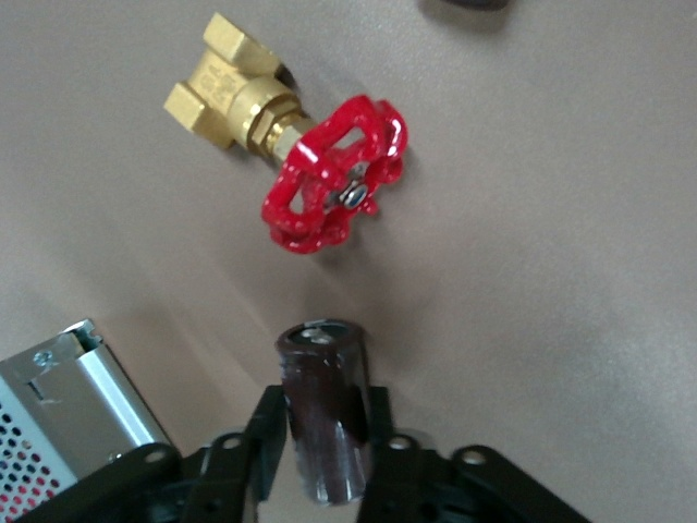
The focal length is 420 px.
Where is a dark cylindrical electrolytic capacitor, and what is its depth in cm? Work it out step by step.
Pixel: (322, 364)
Opposite edges: (290, 415), (367, 409)
Size in pixels = √((367 - 290)² + (415 - 409)²) = 77 px
Physical size ≈ 2.7 cm
Depth = focal length × physical size / size in pixels = 420 × 2.7 / 77 = 14.7 cm
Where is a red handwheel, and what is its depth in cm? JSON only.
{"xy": [334, 180], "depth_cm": 10.5}
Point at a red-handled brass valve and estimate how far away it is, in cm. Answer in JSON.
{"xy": [233, 100], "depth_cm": 12.5}
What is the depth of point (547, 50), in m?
0.130
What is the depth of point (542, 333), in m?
0.151
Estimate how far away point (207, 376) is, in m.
0.180
